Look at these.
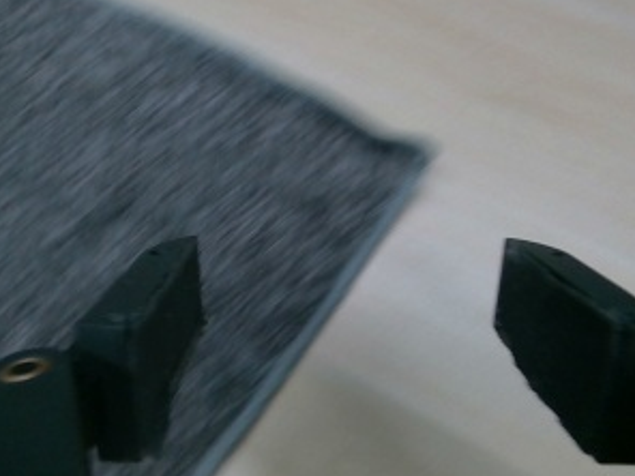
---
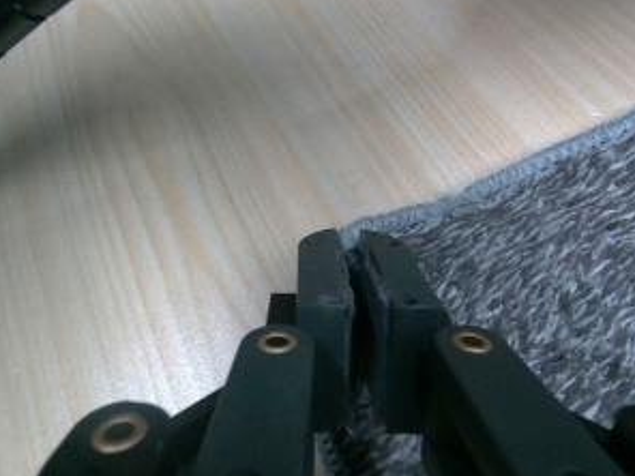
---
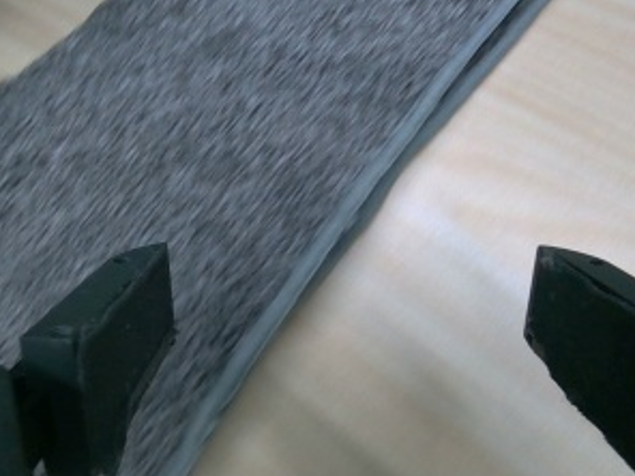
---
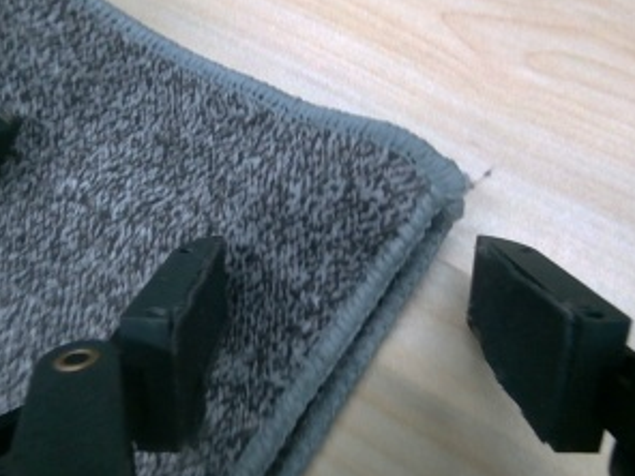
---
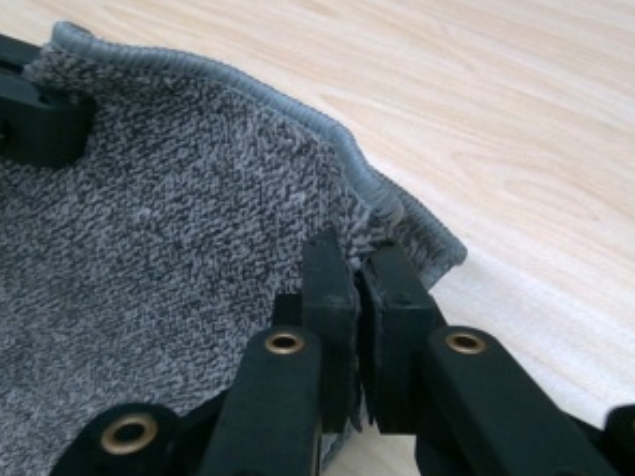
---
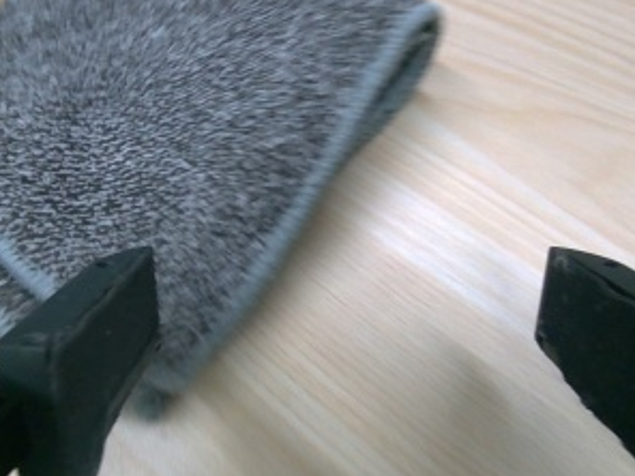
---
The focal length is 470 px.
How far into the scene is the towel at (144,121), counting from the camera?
14.4cm
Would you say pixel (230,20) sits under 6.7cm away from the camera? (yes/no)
No
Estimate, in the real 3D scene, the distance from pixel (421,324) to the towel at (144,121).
10.2cm
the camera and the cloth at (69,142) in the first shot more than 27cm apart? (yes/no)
No
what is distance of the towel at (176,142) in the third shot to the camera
15.3cm
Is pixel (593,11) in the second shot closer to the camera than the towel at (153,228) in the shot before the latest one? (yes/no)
No
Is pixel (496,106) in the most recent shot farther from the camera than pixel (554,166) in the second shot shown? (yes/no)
Yes
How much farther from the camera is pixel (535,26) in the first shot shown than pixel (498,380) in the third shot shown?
9.1cm
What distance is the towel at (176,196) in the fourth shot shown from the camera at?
10.1cm
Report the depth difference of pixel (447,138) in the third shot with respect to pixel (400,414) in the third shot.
3.4cm
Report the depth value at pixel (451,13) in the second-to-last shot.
25.6cm
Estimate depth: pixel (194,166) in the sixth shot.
13.5cm
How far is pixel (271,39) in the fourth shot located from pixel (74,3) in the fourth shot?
5.5cm
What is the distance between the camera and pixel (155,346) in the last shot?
8.8cm
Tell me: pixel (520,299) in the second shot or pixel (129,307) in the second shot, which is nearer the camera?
Pixel (520,299) in the second shot
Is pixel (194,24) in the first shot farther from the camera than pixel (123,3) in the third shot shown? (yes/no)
Yes
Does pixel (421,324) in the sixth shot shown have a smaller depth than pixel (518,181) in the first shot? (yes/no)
Yes
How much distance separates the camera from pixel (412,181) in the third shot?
15.0cm
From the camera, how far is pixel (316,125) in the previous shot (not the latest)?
9.6cm
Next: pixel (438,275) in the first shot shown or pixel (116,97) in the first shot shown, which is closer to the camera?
Pixel (438,275) in the first shot shown
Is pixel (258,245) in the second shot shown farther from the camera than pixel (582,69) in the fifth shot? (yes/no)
No
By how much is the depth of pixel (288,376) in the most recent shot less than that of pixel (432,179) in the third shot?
3.3cm
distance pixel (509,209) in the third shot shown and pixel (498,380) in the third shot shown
5.3cm
